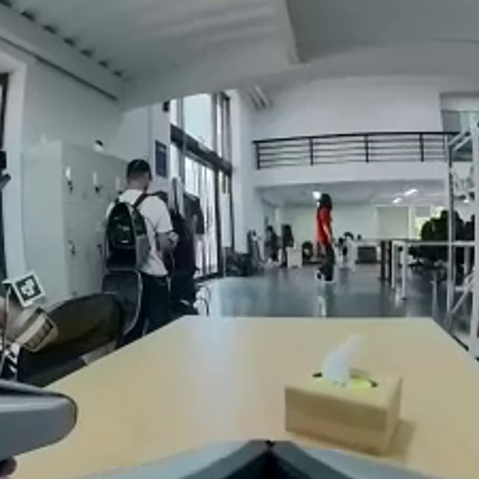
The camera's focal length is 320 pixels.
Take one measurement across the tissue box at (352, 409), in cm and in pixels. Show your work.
Physical size: about 15.9 cm
Opposite edges: (286, 398), (397, 417)
Apparent size = sqrt((397 - 286)^2 + (417 - 398)^2) = 113 px
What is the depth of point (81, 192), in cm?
198.7
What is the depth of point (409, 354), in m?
0.806
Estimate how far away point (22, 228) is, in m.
1.896
